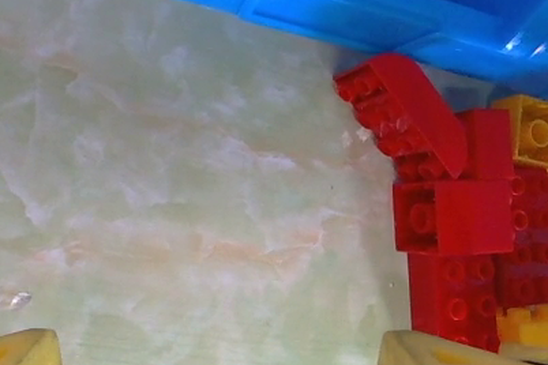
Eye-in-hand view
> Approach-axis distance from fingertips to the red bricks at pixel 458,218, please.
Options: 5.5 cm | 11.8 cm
11.8 cm
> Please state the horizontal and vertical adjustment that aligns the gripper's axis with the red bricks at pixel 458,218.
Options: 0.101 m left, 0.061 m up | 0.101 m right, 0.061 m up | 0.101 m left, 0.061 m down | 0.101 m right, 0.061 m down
0.101 m right, 0.061 m down
